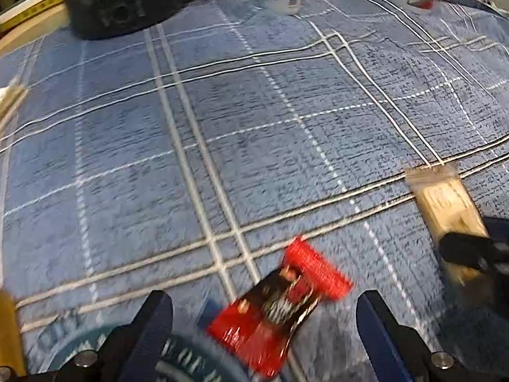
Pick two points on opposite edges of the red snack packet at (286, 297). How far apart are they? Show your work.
Physical size ≈ 6.3 cm
Opposite edges: (236, 357), (323, 256)
Apparent size = sqrt((323 - 236)^2 + (357 - 256)^2) = 133 px
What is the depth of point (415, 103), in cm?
23.7
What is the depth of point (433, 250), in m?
0.171
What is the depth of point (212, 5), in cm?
30.4
